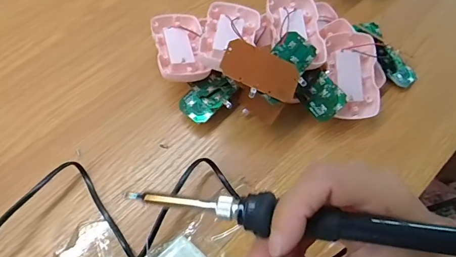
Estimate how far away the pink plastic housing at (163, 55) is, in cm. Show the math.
Edges: (173, 14), (187, 82)
True size ≈ 7.5 cm
Size in the image = sqrt((187 - 173)^2 + (82 - 14)^2) = 69 px
Focal length ≈ 370 px
Depth = focal length * true size / size in the image = 370 * 7.5 / 69 = 40.2 cm
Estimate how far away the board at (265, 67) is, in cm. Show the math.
Edges: (224, 53), (297, 86)
True size ≈ 7.5 cm
Size in the image = sqrt((297 - 224)^2 + (86 - 53)^2) = 80 px
Depth = focal length * true size / size in the image = 370 * 7.5 / 80 = 34.7 cm
